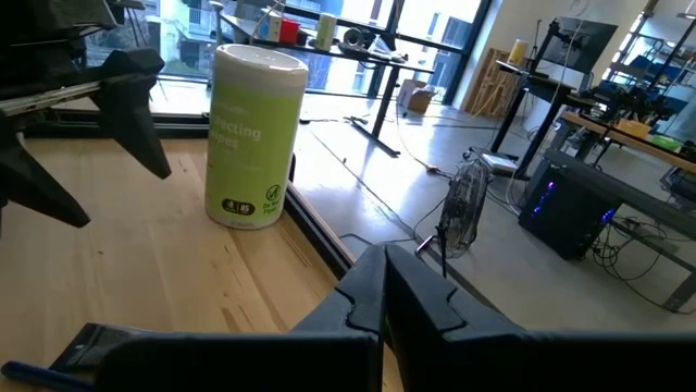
Point x=624, y=57 is less than 8.7 m from camera, true?
(1) No
(2) Yes
(2)
Depth of point x=651, y=262 minus depth of point x=459, y=217?
(1) 0.90 m
(2) 0.49 m
(1)
Depth check: which is nearer the camera, point x=301, y=39 or point x=443, y=49?
(1) point x=301, y=39
(2) point x=443, y=49
(1)
